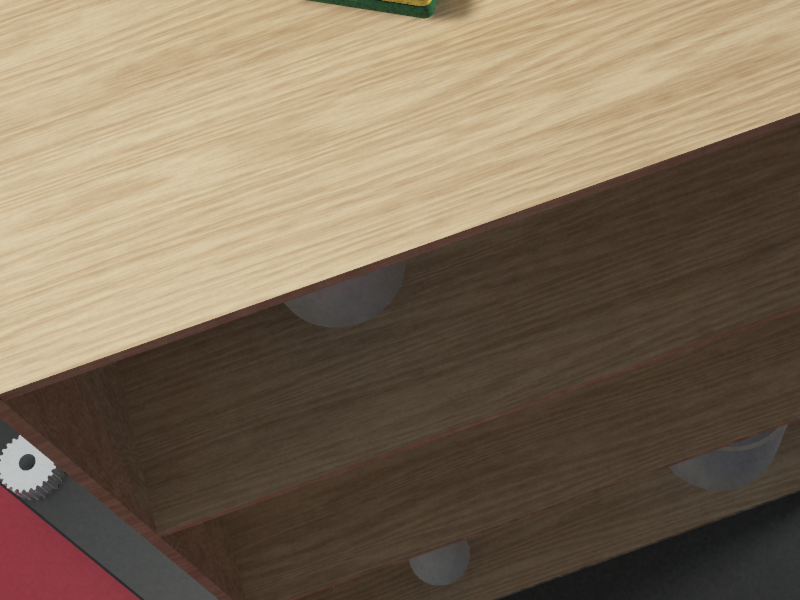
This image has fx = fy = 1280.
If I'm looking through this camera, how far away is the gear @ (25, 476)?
~96.4 cm.
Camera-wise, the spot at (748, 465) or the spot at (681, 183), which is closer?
The spot at (681, 183).
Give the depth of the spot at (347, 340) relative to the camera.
~60.6 cm.
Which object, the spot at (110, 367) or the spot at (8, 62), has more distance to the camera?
The spot at (110, 367).
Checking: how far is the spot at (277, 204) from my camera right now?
~43.8 cm.
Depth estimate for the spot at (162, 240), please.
~43.8 cm.
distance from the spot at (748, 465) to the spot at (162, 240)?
~54.3 cm.
